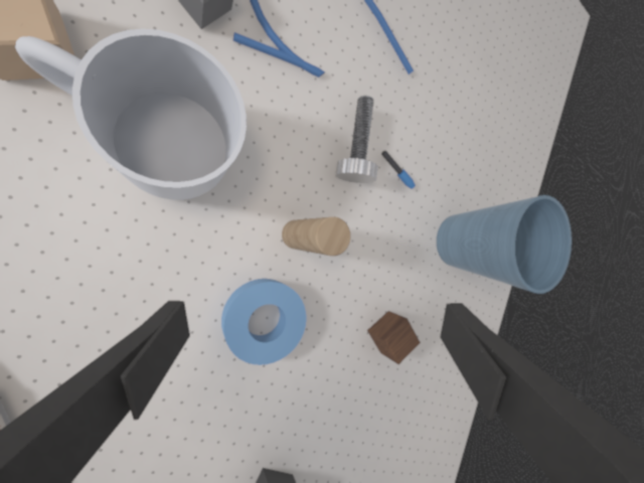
Tell me if pixel (x=395, y=166) is nearer to the camera than 20 centimeters.
Nope.
Tell me if the cylinder located at (x=317, y=235) is nearer to the camera than 45 centimeters.
Yep.
Tell me if the cube located at (x=32, y=24) is nearer to the camera than 30 centimeters.
Yep.
Tell me if the plug located at (x=398, y=170) is nearer to the camera than 14 centimeters.
Nope.
